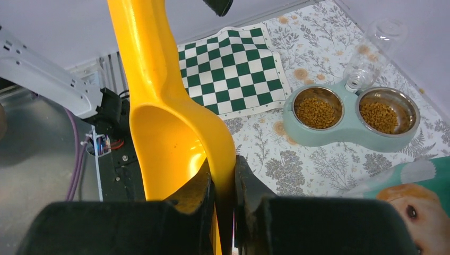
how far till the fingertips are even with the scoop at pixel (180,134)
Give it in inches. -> Close to 0.3 in.
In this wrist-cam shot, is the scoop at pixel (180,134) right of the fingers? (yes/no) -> No
